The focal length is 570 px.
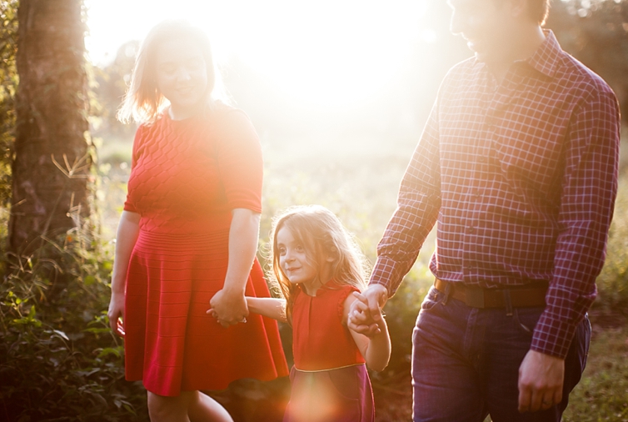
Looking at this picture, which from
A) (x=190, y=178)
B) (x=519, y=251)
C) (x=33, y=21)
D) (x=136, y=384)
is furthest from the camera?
(x=33, y=21)

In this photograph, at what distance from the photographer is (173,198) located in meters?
2.06

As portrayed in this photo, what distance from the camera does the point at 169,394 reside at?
6.94 ft

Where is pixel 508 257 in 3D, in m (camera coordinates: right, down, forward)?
(0.53, 0.13, 1.57)

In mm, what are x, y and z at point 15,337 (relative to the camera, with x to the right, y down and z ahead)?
(-1446, 611, 2800)

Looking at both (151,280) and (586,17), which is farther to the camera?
(586,17)

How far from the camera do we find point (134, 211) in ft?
7.56

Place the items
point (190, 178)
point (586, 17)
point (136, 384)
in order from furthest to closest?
point (586, 17) → point (136, 384) → point (190, 178)

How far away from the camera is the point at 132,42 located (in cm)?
406

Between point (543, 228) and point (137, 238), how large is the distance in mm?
1532

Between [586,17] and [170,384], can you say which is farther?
[586,17]

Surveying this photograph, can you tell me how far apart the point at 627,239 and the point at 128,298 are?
507cm

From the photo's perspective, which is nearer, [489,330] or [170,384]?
[489,330]

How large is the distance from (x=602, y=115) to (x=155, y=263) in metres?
1.56

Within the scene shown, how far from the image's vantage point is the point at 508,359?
1.57 metres

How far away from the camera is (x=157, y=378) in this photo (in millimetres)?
2143

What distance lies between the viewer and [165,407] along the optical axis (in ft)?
7.22

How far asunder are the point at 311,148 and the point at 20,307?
7.27 m

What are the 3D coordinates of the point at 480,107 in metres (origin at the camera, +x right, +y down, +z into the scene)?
(0.49, -0.30, 1.67)

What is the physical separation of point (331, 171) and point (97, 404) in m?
5.62

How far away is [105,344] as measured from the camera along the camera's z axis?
3091 mm

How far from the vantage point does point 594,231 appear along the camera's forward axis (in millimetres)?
1439

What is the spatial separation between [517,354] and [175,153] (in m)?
1.32
